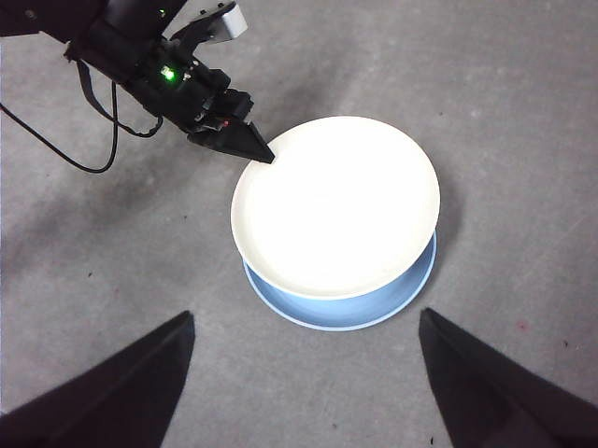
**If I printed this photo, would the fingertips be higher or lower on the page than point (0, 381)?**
Higher

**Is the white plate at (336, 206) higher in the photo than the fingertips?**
Yes

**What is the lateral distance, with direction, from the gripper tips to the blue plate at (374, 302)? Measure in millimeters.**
Right: 65 mm

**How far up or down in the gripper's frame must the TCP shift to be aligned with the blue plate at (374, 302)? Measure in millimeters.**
Down: 149 mm

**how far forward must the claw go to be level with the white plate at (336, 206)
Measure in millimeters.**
Approximately 307 mm

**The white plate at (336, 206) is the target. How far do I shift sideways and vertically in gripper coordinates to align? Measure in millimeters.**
Right: 31 mm / down: 70 mm

